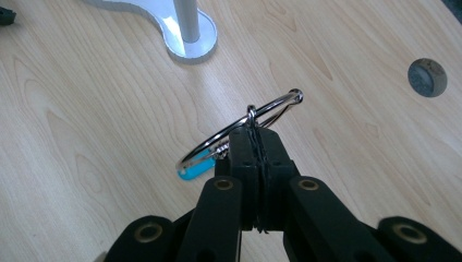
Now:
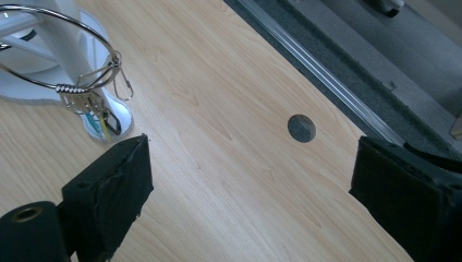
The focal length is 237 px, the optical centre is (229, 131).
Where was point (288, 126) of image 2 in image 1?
[408, 72]
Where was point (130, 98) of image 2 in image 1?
[214, 12]
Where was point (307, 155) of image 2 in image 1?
[428, 114]
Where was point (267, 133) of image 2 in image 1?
[379, 78]
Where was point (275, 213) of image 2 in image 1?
[373, 177]
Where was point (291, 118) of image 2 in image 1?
[414, 62]
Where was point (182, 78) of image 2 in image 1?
out of view
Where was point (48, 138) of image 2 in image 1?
[125, 49]
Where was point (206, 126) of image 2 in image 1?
[303, 58]
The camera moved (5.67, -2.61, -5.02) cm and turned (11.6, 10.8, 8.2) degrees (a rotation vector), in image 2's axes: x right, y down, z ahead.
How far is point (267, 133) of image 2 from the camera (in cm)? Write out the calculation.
Match in image 1: (379, 78)
Lens distortion: small
With the camera's turn undone = (379, 78) rotated by (-11.6, -10.8, -8.2) degrees = (315, 114)
Disparity in x = 315 - 267 = 48 px
Pixels from centre = 315 - 229 = 86 px
Depth = (focal length · move right - pixels from centre · move ahead) / disparity = (237 · 5.67 - 86 · (-5.02)) / 48 = (1343.79 - (-431.72)) / 48 = 1775.51 / 48 = 37.0 cm
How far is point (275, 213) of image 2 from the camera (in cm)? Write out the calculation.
Match in image 1: (373, 177)
Lens distortion: small
With the camera's turn undone = (373, 177) rotated by (-11.6, -10.8, -8.2) degrees = (331, 205)
Disparity in x = 331 - 275 = 56 px
Pixels from centre = 331 - 229 = 102 px
Depth = (focal length · move right - pixels from centre · move ahead) / disparity = (237 · 5.67 - 102 · (-5.02)) / 56 = (1343.79 - (-512.04)) / 56 = 1855.83 / 56 = 33.1 cm
